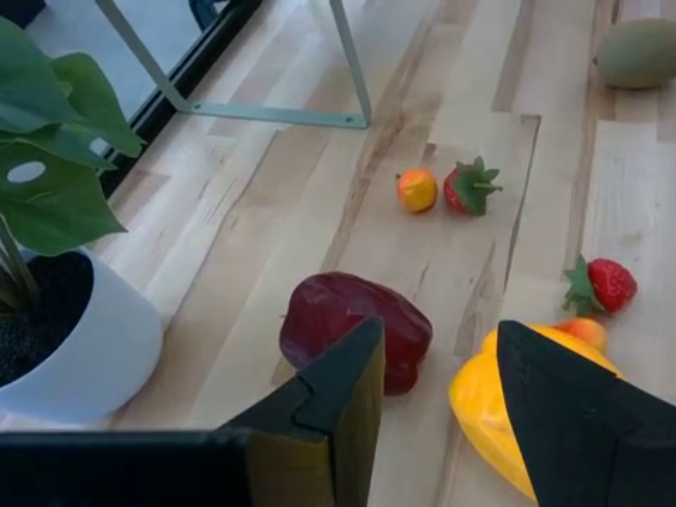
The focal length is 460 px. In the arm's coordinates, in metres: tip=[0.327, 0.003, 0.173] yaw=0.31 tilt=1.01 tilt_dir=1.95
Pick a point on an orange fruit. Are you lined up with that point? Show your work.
Orange fruit: pixel (416, 180)
Where the gripper would land if lowered vertically: (456, 483)
Gap right in the picture ≈ -0.014 m
Gap up in the picture ≈ 0.190 m
Picture right, in the arm's axes = (cos(yaw), sin(yaw)) = (cos(0.31), sin(0.31)) = (0.952, 0.305)
Picture up, in the arm's axes = (-sin(yaw), cos(yaw)) = (-0.305, 0.952)
Move = gap right · picture right + gap up · picture up = -0.014 · (0.952, 0.305) + 0.190 · (-0.305, 0.952) = (-0.071, 0.177) m
Goal = tip + move = (0.327, 0.003) + (-0.071, 0.177) = (0.256, 0.180) m
Length of the move = √((-0.071)² + 0.177²) = 0.191 m
Lined up (within 0.02 m)? 0.191 ≥ 0.02, so no
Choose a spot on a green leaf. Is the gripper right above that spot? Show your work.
Green leaf: pixel (3, 86)
Where the gripper would land if lowered vertically: (456, 483)
Gap right in the picture ≈ -0.159 m
Gap up in the picture ≈ 0.104 m
Picture right, in the arm's axes = (cos(yaw), sin(yaw)) = (cos(0.31), sin(0.31)) = (0.952, 0.305)
Picture up, in the arm's axes = (-sin(yaw), cos(yaw)) = (-0.305, 0.952)
Move = gap right · picture right + gap up · picture up = -0.159 · (0.952, 0.305) + 0.104 · (-0.305, 0.952) = (-0.183, 0.051) m
Goal = tip + move = (0.327, 0.003) + (-0.183, 0.051) = (0.144, 0.054) m
Length of the move = √((-0.183)² + 0.051²) = 0.190 m
Lined up (within 0.02 m)? 0.190 ≥ 0.02, so no
